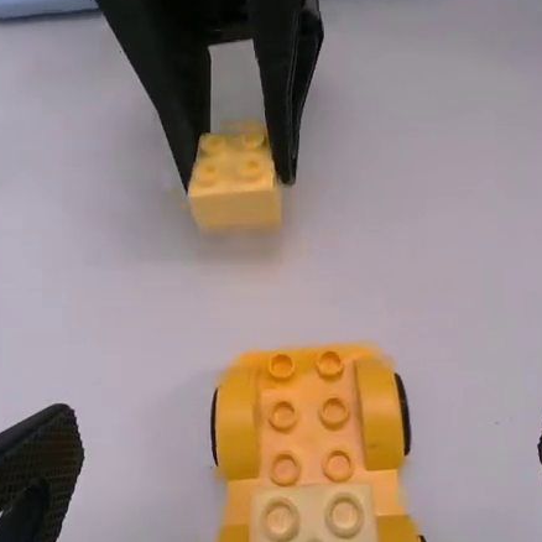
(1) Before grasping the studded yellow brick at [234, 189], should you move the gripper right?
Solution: No
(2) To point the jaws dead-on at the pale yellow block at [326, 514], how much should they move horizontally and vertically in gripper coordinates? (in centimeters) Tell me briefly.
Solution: Shift 0.4 cm right and 3.9 cm down.
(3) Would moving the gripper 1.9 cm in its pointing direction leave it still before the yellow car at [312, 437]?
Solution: Yes
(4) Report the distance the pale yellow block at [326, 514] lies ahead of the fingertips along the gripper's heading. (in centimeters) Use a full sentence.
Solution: For the fingertips to be even with the pale yellow block at [326, 514], the arm must advance 1.0 cm.
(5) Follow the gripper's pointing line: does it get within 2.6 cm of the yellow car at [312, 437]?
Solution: No
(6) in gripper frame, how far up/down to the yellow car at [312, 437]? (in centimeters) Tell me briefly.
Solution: Move the gripper 4.5 cm down.
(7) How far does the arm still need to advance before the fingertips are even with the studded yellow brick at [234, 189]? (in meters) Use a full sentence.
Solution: Projected onto the approach axis, the distance from the fingertips to the studded yellow brick at [234, 189] comes to 0.097 m.
